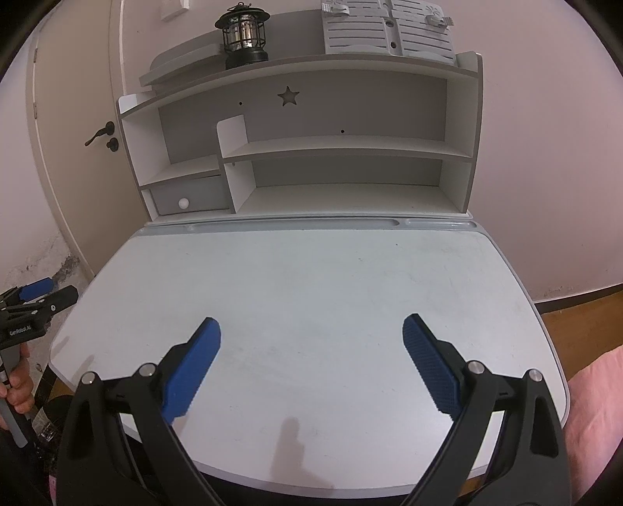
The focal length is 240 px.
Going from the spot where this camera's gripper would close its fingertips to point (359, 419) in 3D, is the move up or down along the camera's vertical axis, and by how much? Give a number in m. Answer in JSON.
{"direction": "down", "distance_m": 0.106}

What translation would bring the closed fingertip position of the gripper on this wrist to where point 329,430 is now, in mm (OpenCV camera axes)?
(13, 113, 35)

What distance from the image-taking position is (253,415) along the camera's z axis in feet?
0.584

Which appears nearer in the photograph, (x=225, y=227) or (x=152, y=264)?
(x=152, y=264)

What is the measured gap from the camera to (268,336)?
9.81 inches

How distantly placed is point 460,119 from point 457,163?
0.098 meters

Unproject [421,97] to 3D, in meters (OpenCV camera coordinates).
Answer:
(0.242, -0.356, 0.410)

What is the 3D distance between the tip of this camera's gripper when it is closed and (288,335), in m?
0.133

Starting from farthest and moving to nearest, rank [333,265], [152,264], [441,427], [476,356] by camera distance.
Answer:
[152,264]
[333,265]
[476,356]
[441,427]

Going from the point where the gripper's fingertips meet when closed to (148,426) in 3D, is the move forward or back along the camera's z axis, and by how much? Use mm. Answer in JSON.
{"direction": "back", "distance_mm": 89}

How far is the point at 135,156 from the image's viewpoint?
420 mm

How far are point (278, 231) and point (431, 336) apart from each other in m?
0.359

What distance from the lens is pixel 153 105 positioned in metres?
0.370

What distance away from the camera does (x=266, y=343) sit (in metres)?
0.242

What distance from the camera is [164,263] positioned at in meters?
0.371

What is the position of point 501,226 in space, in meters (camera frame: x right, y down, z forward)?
(0.630, -0.098, 0.615)

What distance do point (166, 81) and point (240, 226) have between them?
0.475 m

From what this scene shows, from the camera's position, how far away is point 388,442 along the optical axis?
0.148m

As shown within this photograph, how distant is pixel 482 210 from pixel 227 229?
0.714 metres

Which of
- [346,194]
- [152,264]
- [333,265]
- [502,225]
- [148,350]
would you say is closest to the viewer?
[148,350]

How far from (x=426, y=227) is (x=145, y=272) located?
1.674 feet

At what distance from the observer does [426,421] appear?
0.156 m

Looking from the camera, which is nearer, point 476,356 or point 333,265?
point 476,356

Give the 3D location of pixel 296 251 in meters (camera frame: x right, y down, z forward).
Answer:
(-0.025, -0.006, 0.365)

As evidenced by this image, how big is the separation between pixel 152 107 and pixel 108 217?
605 millimetres

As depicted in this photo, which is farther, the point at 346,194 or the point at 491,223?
the point at 491,223

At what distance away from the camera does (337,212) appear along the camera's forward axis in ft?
1.457
